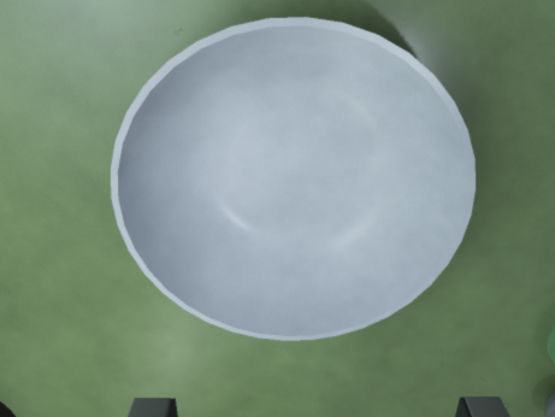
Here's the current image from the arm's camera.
The camera depth at pixel (x=517, y=224) is 276mm.
The bowl seen at (x=293, y=178) is at a depth of 261mm.
In camera coordinates, pixel (x=288, y=147) has a depth of 252mm.
From the camera's viewpoint, the closer of pixel (x=53, y=311) and pixel (x=53, y=146) is pixel (x=53, y=146).
Between pixel (x=288, y=147) and the bowl seen at (x=293, y=178), the distance is 18mm.
